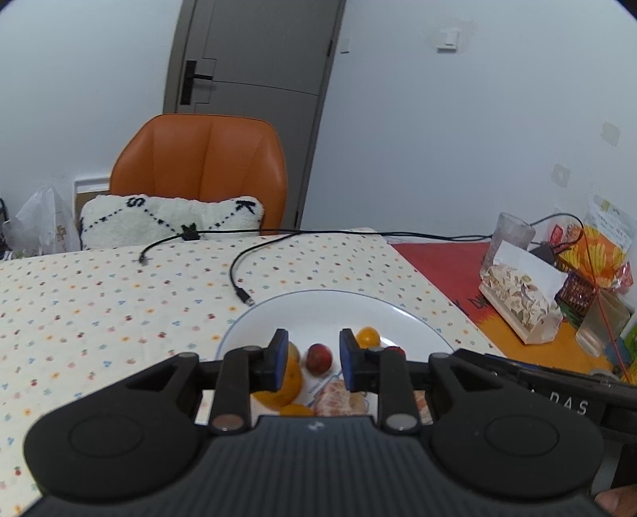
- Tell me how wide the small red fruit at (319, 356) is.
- roughly 21 mm
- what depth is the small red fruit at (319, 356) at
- roughly 228 mm
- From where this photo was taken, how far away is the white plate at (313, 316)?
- roughly 276 mm
